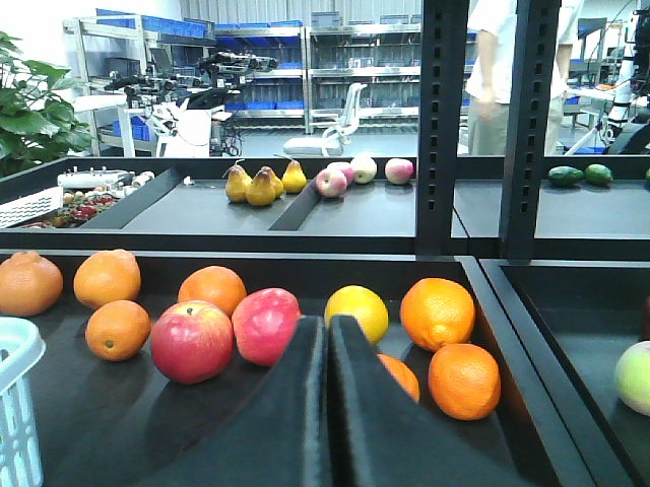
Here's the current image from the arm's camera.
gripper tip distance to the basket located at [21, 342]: 37.6 centimetres
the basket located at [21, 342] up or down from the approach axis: down
